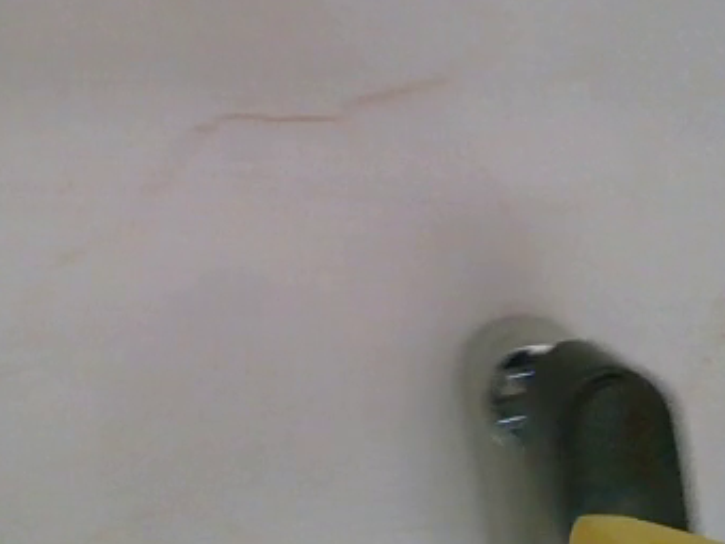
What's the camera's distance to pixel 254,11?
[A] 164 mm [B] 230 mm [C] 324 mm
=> B
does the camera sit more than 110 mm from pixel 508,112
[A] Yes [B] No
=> A
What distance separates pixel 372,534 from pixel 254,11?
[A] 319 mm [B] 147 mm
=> B
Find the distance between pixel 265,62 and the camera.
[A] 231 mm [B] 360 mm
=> A
